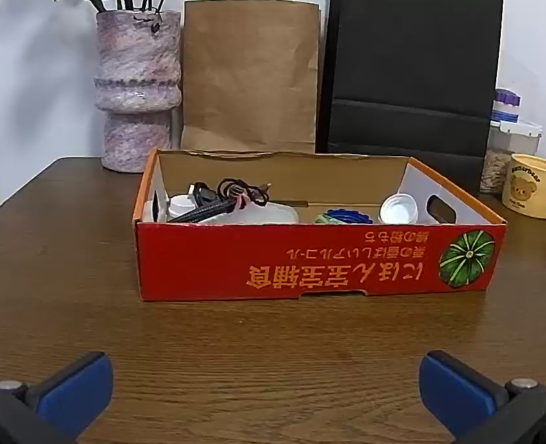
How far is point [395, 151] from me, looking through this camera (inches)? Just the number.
27.5

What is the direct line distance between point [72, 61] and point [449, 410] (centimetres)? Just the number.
79.7

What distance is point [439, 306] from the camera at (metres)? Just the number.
0.408

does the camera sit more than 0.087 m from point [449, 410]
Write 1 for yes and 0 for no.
1

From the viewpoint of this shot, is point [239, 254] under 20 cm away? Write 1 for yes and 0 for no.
0

